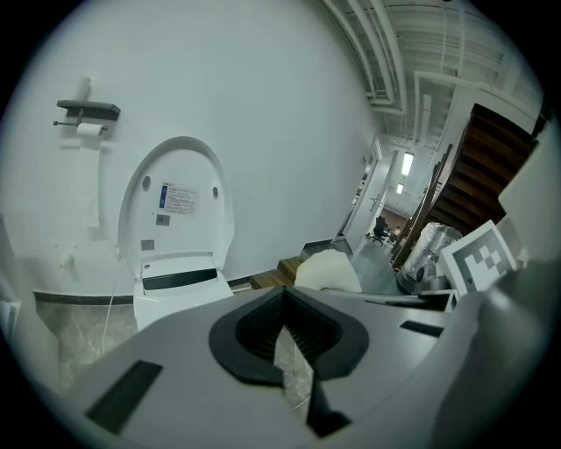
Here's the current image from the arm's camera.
Find the distance between point (268, 299) and the camera. Measure in meters. Number only. 0.09
Estimate the distance between the camera and point (201, 113). Measure in meters. Number only. 0.44
How far away from the viewer does point (313, 218) sit in meters? Number only. 1.48
Compare the depth of point (375, 213) and point (272, 132); which is closer to the camera? point (272, 132)
